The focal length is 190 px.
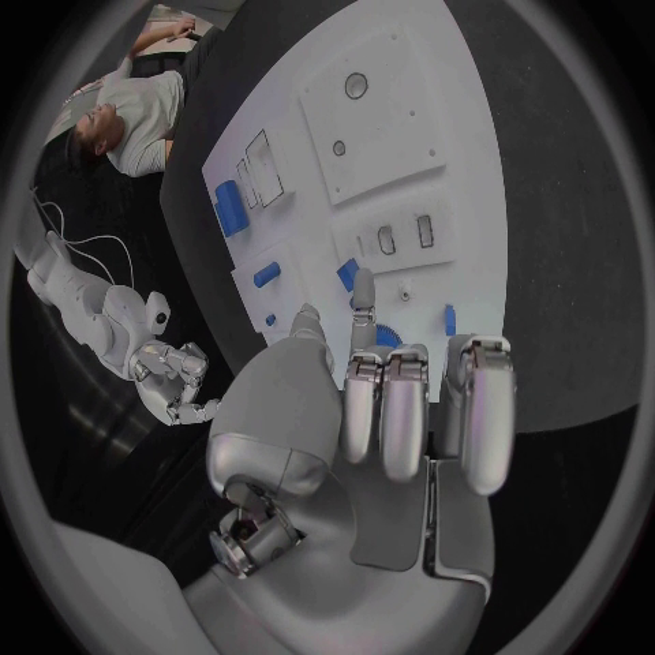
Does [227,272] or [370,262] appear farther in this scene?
[227,272]

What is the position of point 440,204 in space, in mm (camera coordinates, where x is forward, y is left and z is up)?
(127, -92, 83)

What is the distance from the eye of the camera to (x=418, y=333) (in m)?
0.20

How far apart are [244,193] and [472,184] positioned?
0.27 metres

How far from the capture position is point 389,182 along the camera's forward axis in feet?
0.45

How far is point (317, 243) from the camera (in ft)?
0.68

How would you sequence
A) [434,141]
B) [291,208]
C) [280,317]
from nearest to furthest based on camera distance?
1. [434,141]
2. [291,208]
3. [280,317]

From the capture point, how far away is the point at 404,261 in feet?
0.54

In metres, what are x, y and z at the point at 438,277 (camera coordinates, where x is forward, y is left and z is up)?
(0.160, -0.104, 0.039)

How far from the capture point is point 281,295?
0.820 feet

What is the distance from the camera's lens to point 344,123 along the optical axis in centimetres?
13.0

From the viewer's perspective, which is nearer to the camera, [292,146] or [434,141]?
[434,141]

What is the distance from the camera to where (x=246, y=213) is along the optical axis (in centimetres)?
23.2

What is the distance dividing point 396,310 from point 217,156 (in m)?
0.32

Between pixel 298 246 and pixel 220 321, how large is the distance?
1.045 feet

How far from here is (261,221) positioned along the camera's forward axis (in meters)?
0.23

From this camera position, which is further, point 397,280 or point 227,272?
point 227,272

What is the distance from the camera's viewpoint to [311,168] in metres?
0.17

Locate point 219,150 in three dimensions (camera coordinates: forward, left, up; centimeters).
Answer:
(20.2, 17.1, 21.5)

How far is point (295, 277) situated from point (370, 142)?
149mm

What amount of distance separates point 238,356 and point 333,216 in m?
0.40

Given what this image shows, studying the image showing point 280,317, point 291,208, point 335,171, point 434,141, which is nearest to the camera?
point 434,141

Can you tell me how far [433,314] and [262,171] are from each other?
230mm
